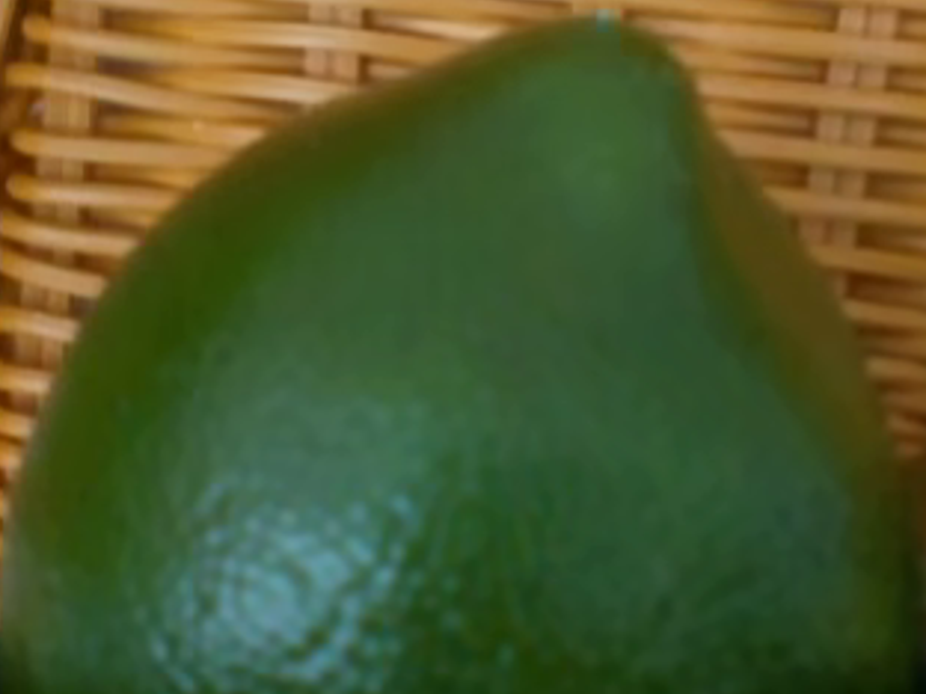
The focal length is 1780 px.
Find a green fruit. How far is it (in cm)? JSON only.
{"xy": [458, 585], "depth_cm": 9.0}
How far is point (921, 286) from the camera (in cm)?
17.3
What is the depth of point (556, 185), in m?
0.096
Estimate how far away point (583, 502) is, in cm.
9.1
